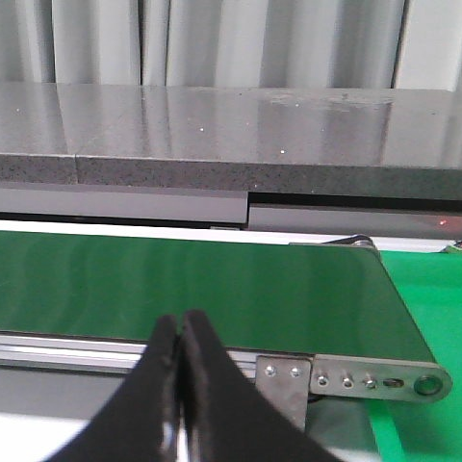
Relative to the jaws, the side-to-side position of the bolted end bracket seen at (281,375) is 62 millimetres to the right.
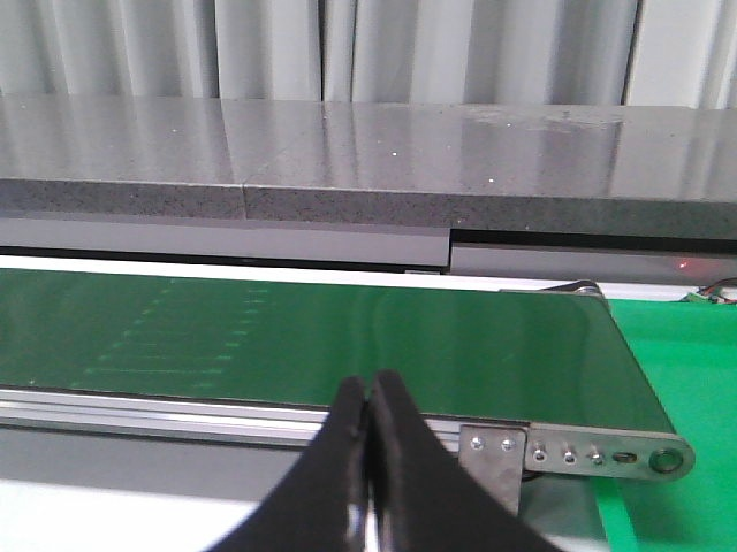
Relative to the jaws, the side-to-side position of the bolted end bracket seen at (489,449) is 62 millimetres to the right.
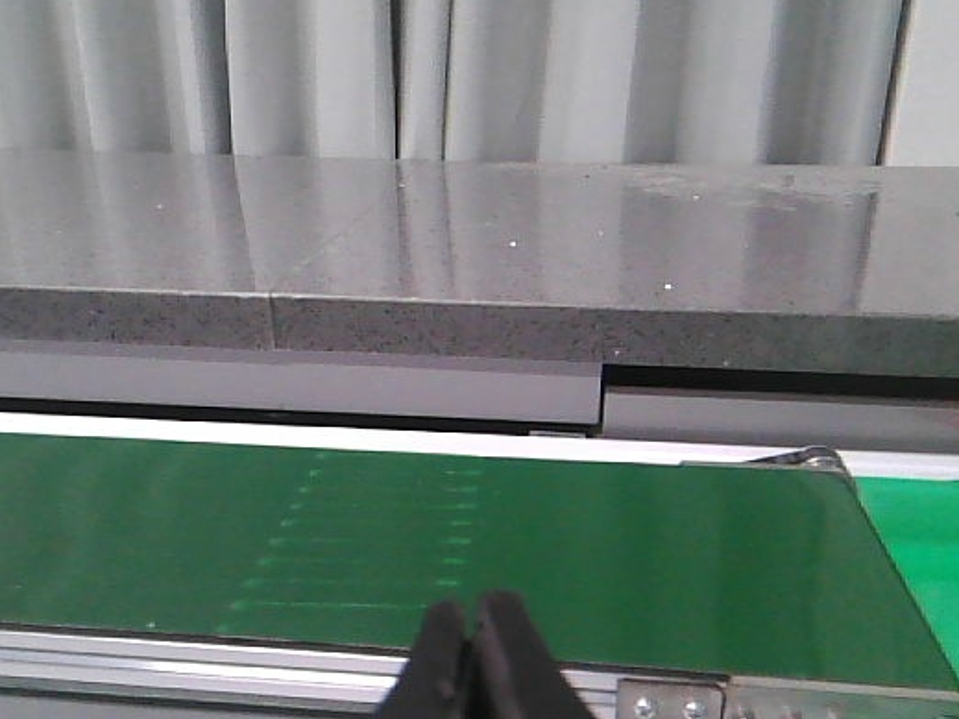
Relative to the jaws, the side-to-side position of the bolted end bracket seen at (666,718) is 62 millimetres to the right.
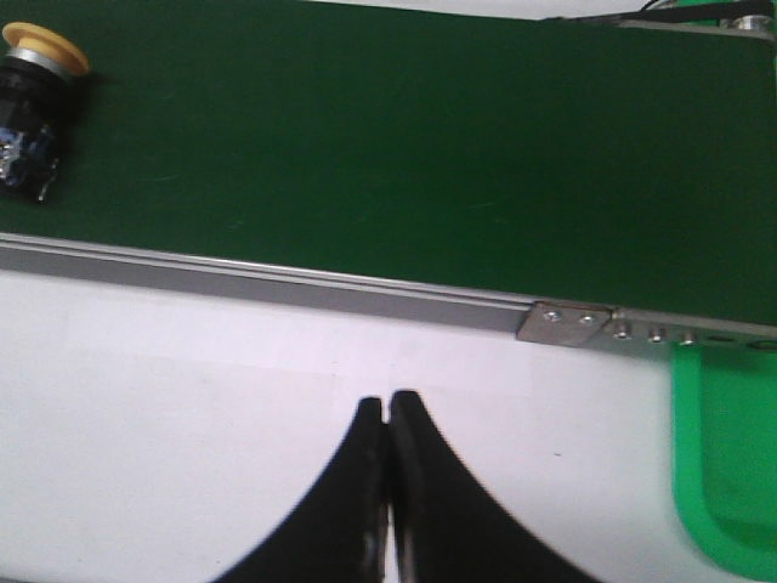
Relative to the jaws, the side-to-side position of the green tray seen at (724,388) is 174 millimetres to the right.
